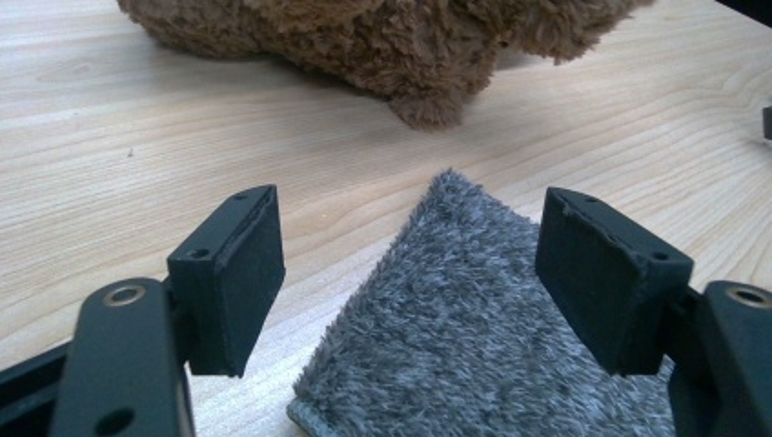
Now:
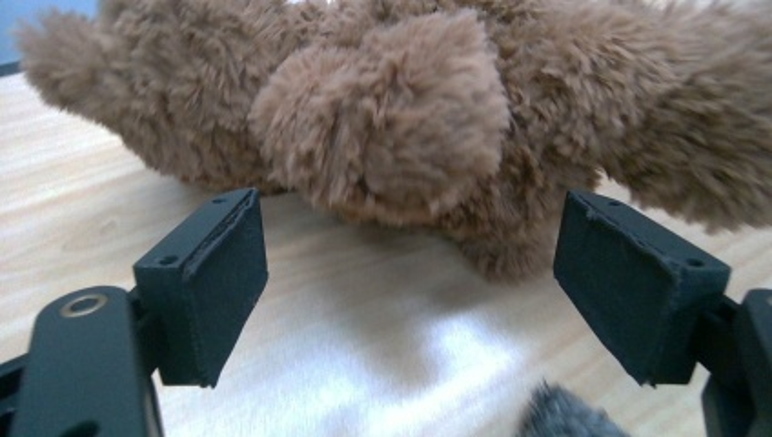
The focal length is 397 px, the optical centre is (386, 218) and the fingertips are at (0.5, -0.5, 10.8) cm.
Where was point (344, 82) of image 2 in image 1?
out of view
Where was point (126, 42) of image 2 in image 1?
out of view
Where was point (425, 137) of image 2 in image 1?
out of view
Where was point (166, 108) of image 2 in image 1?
out of view
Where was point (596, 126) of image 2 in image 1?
out of view
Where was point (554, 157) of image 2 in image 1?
[456, 7]
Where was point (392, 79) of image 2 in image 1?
out of view
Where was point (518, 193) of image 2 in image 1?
[430, 34]
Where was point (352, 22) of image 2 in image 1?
out of view
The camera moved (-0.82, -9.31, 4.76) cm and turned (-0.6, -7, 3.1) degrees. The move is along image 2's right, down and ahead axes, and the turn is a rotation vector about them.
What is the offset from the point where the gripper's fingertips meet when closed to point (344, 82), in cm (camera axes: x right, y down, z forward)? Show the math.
Same point in image 1: out of view, so can't triangulate
Estimated depth: about 13.2 cm
Right of the camera = (x - centre x) * depth / focal length = (344 - 386) * 13.2 / 397 = -1.4 cm
Down from the camera = (y - centre y) * depth / focal length = (82 - 218) * 13.2 / 397 = -4.5 cm
From the fingertips = (right, down, depth) - fingertips = (-1.4, -4.5, 13.2) - (0.5, -0.5, 10.8) = (-1.9, -4.0, 2.4) cm
If I closed now, would that point be between the fingertips? no
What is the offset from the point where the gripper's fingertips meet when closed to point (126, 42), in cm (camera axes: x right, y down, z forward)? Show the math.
Same point in image 1: out of view, so can't triangulate
Estimated depth: about 17.1 cm
Right of the camera: about -11.3 cm
Down from the camera: about -7.7 cm
From the fingertips = (right, down, depth) - fingertips = (-11.3, -7.7, 17.1) - (0.5, -0.5, 10.8) = (-11.8, -7.2, 6.3) cm
If I closed now, would that point be between the fingertips? no
